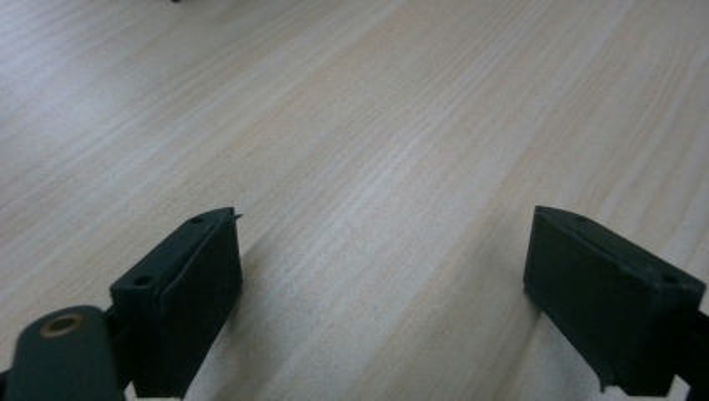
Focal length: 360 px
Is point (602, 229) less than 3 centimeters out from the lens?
no
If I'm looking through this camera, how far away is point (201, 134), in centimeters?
13 centimeters
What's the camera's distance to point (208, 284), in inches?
3 inches
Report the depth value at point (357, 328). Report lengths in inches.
4 inches
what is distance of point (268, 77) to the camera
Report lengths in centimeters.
14 centimeters
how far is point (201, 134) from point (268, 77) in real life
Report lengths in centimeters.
4 centimeters
